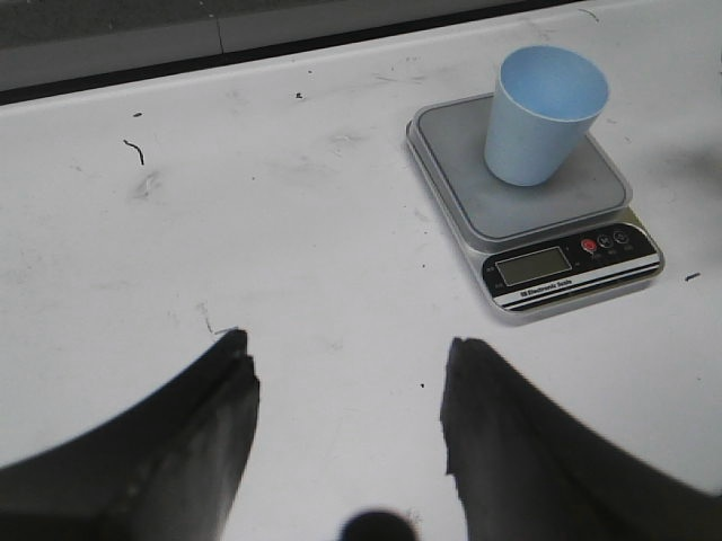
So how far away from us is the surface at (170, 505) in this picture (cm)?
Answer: 7.5 cm
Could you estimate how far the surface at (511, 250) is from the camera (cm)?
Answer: 41.8 cm
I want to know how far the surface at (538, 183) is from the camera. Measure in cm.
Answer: 43.1 cm
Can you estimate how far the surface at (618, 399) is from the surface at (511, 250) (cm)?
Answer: 12.5 cm
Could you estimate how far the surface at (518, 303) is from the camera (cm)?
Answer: 39.8 cm
